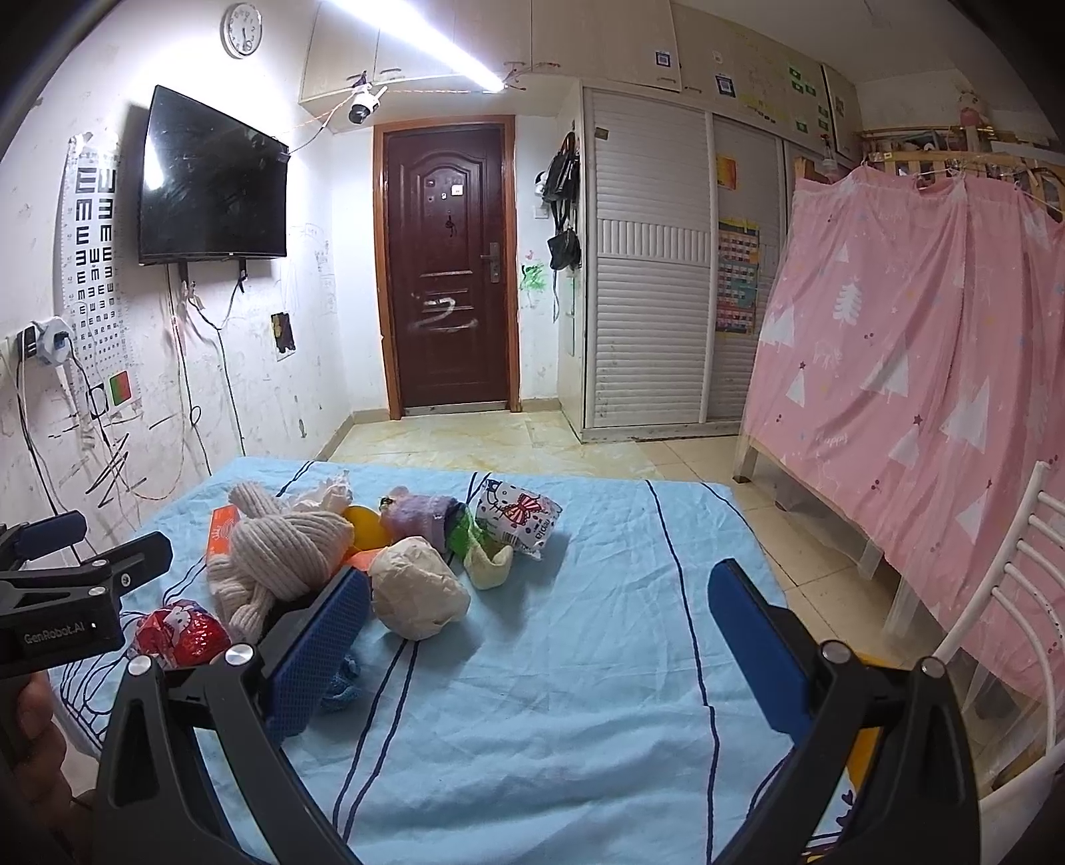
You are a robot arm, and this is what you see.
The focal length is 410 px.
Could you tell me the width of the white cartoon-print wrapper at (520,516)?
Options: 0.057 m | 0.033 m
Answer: 0.057 m
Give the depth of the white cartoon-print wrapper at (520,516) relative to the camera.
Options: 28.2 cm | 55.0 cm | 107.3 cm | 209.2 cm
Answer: 28.2 cm
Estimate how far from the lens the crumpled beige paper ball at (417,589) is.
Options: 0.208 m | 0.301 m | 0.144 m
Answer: 0.208 m
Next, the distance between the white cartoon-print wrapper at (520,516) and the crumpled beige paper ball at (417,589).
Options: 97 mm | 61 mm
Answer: 97 mm
